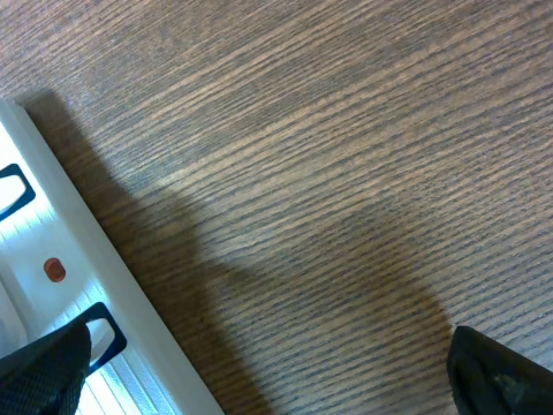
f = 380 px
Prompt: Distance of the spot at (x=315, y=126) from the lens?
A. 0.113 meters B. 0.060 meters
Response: A

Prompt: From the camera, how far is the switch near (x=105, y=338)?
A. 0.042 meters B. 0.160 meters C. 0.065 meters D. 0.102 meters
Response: D

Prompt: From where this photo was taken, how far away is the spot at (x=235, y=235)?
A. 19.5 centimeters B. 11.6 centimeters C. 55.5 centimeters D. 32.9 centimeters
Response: B

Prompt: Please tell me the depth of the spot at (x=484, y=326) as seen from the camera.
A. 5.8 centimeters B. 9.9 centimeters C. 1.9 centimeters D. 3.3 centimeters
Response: B

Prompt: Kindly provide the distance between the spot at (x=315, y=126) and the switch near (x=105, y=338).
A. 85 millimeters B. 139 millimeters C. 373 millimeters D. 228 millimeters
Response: A

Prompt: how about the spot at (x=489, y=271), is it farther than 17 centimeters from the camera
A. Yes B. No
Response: B

